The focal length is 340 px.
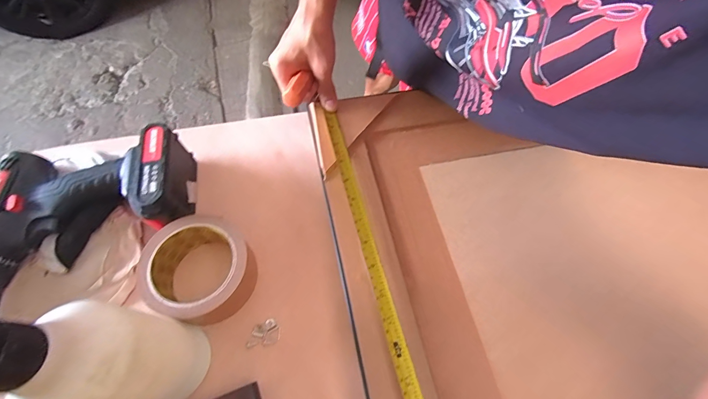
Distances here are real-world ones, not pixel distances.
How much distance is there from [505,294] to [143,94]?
1733 mm

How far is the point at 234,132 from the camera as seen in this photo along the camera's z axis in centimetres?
45.3

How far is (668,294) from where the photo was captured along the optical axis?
1.071ft

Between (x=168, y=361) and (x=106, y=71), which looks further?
(x=106, y=71)

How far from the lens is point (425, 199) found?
0.381 m

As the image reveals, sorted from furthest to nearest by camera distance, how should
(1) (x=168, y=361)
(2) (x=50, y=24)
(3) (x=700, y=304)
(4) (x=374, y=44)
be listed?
1. (2) (x=50, y=24)
2. (4) (x=374, y=44)
3. (3) (x=700, y=304)
4. (1) (x=168, y=361)

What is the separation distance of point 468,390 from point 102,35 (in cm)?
219.7

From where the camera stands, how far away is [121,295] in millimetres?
349

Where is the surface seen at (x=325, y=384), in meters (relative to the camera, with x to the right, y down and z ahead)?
(-0.027, 0.173, 0.315)

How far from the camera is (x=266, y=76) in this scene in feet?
5.208

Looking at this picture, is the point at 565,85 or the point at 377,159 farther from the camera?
the point at 377,159

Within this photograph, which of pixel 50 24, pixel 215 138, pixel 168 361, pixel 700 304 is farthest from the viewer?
pixel 50 24

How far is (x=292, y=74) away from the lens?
0.390 metres

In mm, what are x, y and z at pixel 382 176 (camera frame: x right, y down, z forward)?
(33, -27, 394)

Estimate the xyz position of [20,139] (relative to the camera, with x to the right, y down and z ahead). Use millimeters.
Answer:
(-1366, -246, 1378)

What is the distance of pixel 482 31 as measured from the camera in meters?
0.303

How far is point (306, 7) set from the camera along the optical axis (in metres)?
0.365

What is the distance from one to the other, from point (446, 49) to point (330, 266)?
0.843 ft

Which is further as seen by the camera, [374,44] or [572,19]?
[374,44]

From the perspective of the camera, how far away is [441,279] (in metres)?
0.339

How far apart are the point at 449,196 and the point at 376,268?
0.401 feet

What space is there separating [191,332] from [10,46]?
2.216 m

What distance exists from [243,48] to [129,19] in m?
0.637
